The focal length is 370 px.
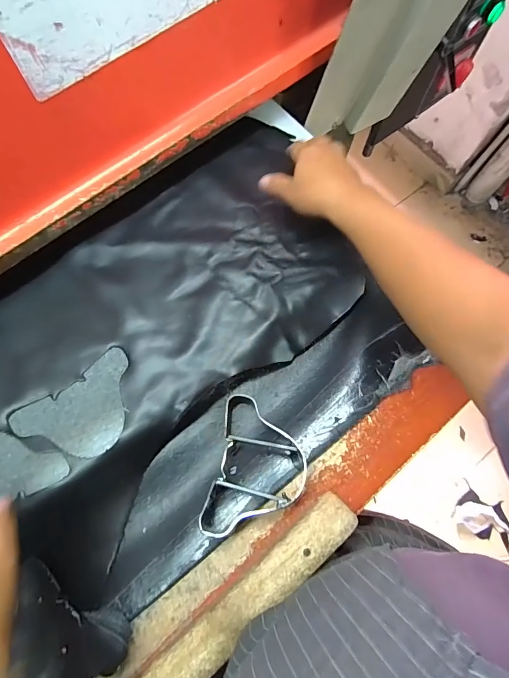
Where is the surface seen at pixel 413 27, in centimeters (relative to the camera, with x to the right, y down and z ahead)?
(19.6, -38.4, 47.4)

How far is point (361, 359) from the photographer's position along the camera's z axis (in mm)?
471

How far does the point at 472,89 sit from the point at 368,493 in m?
1.65

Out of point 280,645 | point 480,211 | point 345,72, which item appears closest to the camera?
point 280,645

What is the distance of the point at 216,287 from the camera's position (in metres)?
0.47

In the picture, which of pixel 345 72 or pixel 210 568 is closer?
pixel 210 568

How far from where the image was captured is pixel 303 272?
48.0cm

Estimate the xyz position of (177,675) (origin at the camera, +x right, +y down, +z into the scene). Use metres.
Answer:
(-0.071, 0.308, 0.334)

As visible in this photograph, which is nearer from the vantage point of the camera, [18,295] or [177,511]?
[177,511]

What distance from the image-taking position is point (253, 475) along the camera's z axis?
42.5 cm

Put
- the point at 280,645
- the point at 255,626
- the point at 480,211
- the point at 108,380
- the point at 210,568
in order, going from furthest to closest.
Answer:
1. the point at 480,211
2. the point at 108,380
3. the point at 210,568
4. the point at 255,626
5. the point at 280,645

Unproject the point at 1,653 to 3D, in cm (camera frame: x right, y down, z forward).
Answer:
(-18.8, 23.3, 26.7)

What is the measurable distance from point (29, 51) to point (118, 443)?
0.37m

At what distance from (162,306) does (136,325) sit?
3.8cm

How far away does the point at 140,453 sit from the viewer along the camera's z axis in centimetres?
42.9

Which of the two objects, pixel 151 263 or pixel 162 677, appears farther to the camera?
pixel 151 263

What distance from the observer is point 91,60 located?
1.111 ft

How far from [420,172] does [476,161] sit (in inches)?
10.32

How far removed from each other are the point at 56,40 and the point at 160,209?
207mm

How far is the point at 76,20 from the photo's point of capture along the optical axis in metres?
0.31

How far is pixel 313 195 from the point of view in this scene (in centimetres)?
40.8

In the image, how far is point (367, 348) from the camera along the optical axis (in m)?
0.48

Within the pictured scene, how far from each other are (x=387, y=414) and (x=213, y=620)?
0.933 ft
